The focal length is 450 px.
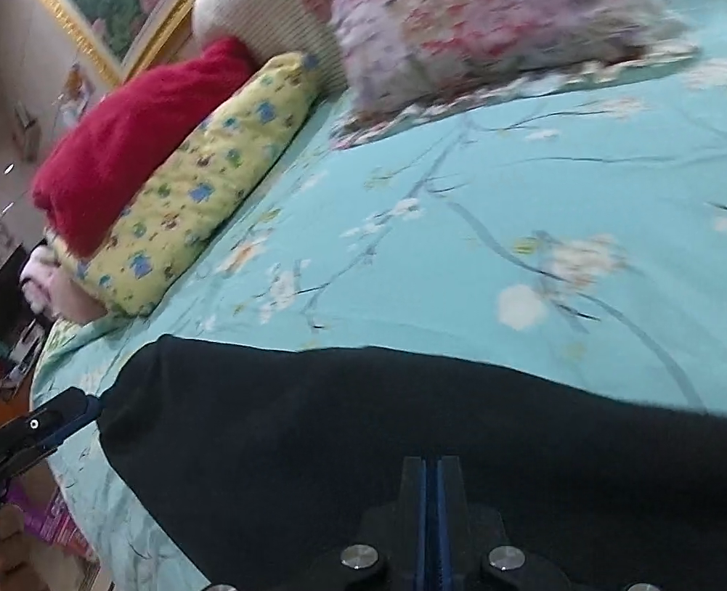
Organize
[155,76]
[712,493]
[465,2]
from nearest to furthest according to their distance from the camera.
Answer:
[712,493] < [465,2] < [155,76]

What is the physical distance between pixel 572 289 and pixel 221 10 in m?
0.777

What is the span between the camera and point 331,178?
51.0 centimetres

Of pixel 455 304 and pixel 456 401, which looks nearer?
pixel 456 401

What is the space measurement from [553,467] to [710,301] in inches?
4.17

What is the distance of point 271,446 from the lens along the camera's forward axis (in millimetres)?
219

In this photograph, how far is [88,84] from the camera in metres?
1.405

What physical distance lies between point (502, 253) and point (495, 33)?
276 mm

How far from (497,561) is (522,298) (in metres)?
0.178

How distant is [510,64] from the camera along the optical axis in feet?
1.308

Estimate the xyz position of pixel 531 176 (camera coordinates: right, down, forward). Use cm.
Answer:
(11.7, -8.8, 29.6)

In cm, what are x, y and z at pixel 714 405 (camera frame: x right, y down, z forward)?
(12.3, 3.6, 11.8)

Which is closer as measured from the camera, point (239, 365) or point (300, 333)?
point (239, 365)

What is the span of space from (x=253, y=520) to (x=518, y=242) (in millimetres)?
216

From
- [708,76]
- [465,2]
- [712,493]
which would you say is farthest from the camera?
[465,2]

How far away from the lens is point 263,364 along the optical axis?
10.59 inches

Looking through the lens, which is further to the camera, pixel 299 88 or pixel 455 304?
pixel 299 88

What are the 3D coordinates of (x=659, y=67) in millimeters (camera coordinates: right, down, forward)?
(248, -216, 296)

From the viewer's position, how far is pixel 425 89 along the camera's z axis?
0.473 metres

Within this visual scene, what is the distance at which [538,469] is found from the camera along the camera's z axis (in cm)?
13.4

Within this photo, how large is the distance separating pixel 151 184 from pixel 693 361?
0.695 metres

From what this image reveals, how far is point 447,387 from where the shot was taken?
18.1cm

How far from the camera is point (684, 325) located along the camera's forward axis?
153 mm
